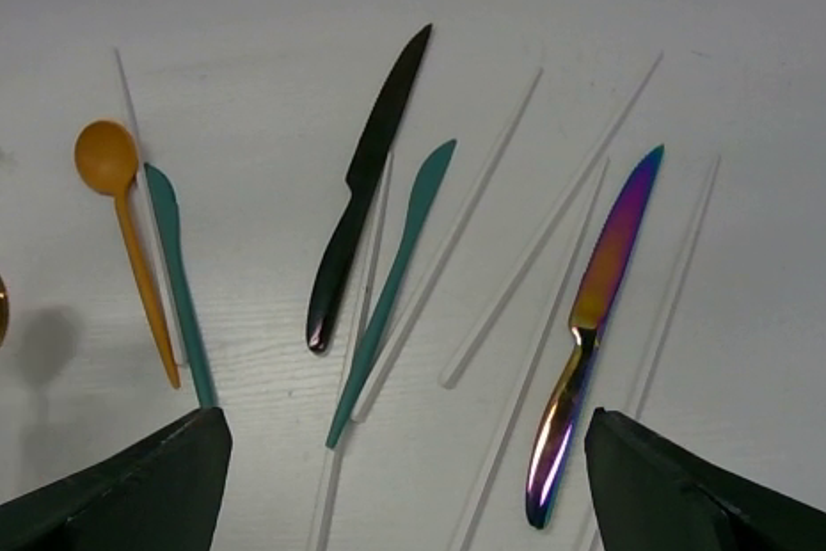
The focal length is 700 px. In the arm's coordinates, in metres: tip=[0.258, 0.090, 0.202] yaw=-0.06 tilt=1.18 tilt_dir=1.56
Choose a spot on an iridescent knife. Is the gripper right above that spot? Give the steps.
Iridescent knife: at (594, 331)
Where the gripper would land: (467, 500)
Error right in the image ~ 0.066 m
Error up in the image ~ 0.082 m
Image right, in the arm's axes = (cos(yaw), sin(yaw)) = (cos(-0.06), sin(-0.06)) = (0.998, -0.060)
Image up, in the arm's axes = (-sin(yaw), cos(yaw)) = (0.060, 0.998)
Move = error right * image right + error up * image up = 0.066 * (0.998, -0.060) + 0.082 * (0.060, 0.998) = (0.071, 0.078) m
Target = tip + move = (0.258, 0.090) + (0.071, 0.078) = (0.329, 0.168) m
Distance to move = sqrt(0.071**2 + 0.078**2) = 0.105 m
Lined up (within 0.02 m)? 0.105 >= 0.02, so no
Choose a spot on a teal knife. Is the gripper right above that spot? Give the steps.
Teal knife: at (395, 287)
Where the gripper would land: (467, 500)
Error right in the image ~ -0.035 m
Error up in the image ~ 0.112 m
Image right, in the arm's axes = (cos(yaw), sin(yaw)) = (cos(-0.06), sin(-0.06)) = (0.998, -0.060)
Image up, in the arm's axes = (-sin(yaw), cos(yaw)) = (0.060, 0.998)
Move = error right * image right + error up * image up = -0.035 * (0.998, -0.060) + 0.112 * (0.060, 0.998) = (-0.028, 0.114) m
Target = tip + move = (0.258, 0.090) + (-0.028, 0.114) = (0.230, 0.204) m
Distance to move = sqrt((-0.028)**2 + 0.114**2) = 0.117 m
Lined up (within 0.02 m)? 0.117 >= 0.02, so no
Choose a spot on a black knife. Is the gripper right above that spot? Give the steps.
Black knife: at (368, 198)
Where the gripper would land: (467, 500)
Error right in the image ~ -0.050 m
Error up in the image ~ 0.167 m
Image right, in the arm's axes = (cos(yaw), sin(yaw)) = (cos(-0.06), sin(-0.06)) = (0.998, -0.060)
Image up, in the arm's axes = (-sin(yaw), cos(yaw)) = (0.060, 0.998)
Move = error right * image right + error up * image up = -0.050 * (0.998, -0.060) + 0.167 * (0.060, 0.998) = (-0.040, 0.170) m
Target = tip + move = (0.258, 0.090) + (-0.040, 0.170) = (0.218, 0.260) m
Distance to move = sqrt((-0.040)**2 + 0.170**2) = 0.175 m
Lined up (within 0.02 m)? 0.175 >= 0.02, so no
